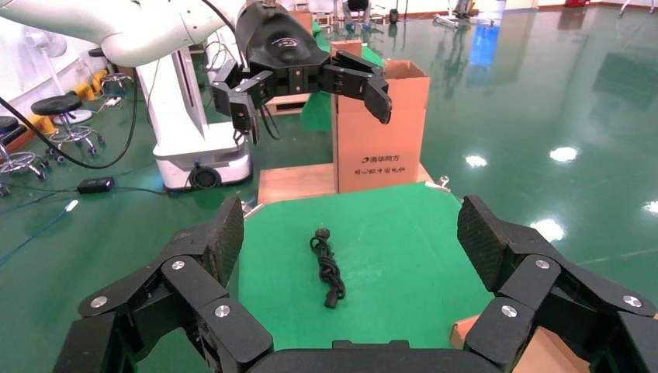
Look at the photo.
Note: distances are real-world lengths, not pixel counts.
Please determine how far apart the spot at pixel 171,98 and the spot at pixel 329,314 are.
1.77 meters
Please compute the straight-line distance between the spot at pixel 369,325 and the spot at pixel 357,186.
1.05 meters
What is the distance between the camera and the spot at pixel 171,98?
1.94 meters
Let me know the depth of the spot at pixel 369,325.
0.61 meters
Camera distance of the spot at pixel 19,298?
1.57 meters
Which is closer: the spot at pixel 329,314, the spot at pixel 357,186?
the spot at pixel 329,314
Looking at this photo, what's the depth of the spot at pixel 354,162?
1.54 meters
